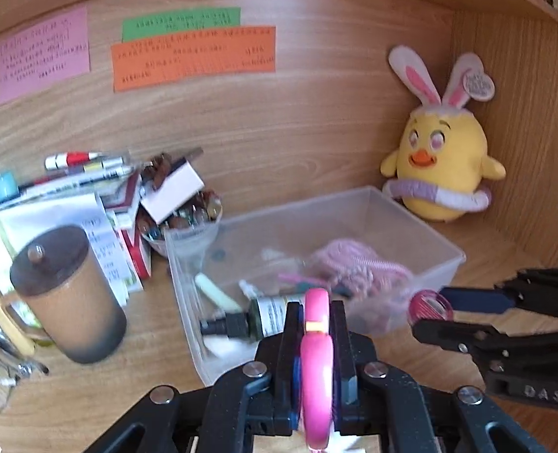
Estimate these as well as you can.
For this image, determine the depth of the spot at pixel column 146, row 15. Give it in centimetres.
About 27.1 centimetres from the camera.
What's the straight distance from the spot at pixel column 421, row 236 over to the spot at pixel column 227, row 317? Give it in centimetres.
Around 22.1 centimetres, point to point.
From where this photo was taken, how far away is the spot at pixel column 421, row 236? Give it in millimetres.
Close to 305 millimetres.
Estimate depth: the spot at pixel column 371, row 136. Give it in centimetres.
47.0 centimetres from the camera.
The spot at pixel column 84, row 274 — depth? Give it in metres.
It's 0.217 metres away.
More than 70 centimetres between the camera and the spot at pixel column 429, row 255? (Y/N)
N
